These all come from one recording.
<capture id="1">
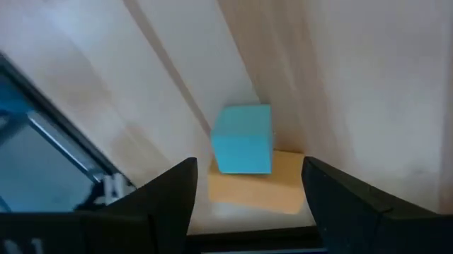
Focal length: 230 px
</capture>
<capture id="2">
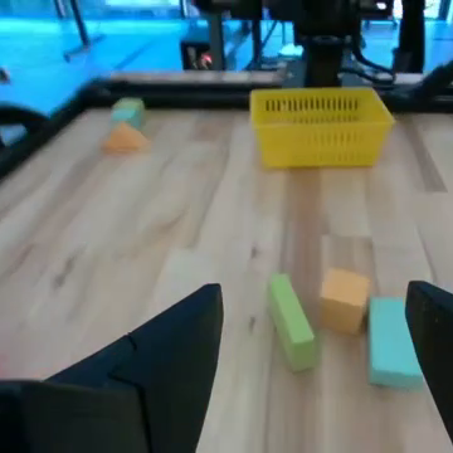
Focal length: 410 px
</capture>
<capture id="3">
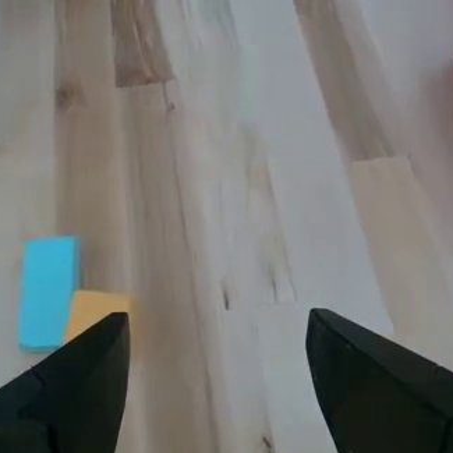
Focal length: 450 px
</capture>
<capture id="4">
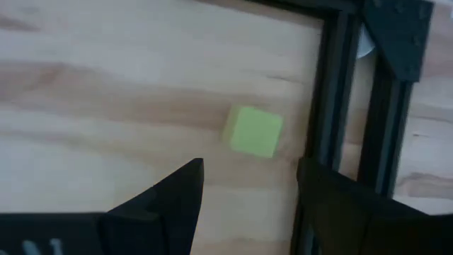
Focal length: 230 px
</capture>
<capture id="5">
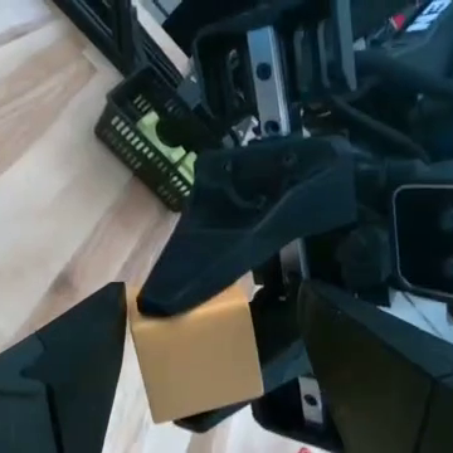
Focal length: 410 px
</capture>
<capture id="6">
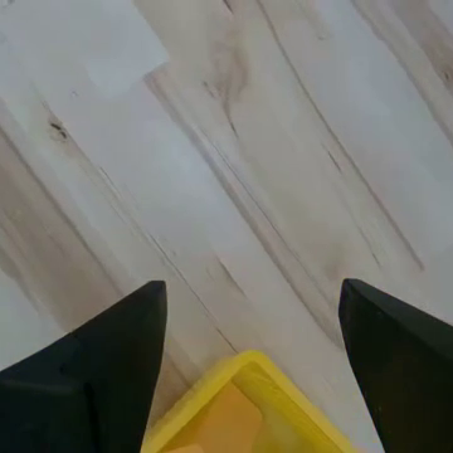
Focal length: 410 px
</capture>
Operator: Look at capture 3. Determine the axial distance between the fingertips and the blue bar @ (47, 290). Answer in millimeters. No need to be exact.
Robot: 120 mm
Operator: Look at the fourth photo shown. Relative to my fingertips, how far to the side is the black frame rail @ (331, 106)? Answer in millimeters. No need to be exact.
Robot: right by 64 mm
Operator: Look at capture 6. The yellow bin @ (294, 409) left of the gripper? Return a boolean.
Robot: false
